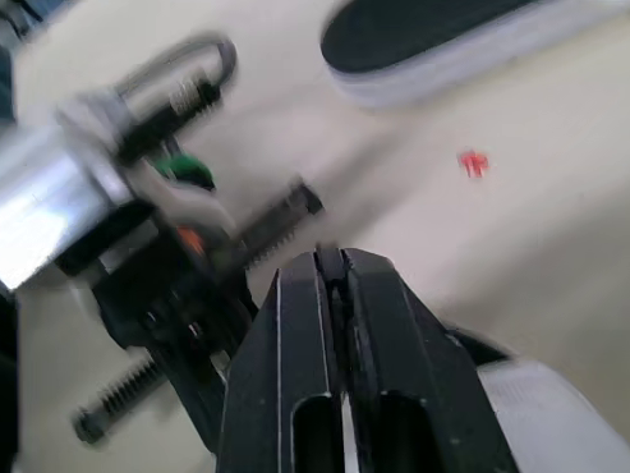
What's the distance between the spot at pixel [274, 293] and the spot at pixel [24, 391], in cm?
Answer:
27.4
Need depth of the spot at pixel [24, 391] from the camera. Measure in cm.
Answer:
28.5
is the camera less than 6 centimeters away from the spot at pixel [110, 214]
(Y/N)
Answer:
N.
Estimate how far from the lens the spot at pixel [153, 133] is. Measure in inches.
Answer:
5.9
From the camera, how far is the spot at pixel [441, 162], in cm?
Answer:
23.2
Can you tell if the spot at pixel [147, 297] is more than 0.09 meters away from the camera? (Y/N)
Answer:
Y.
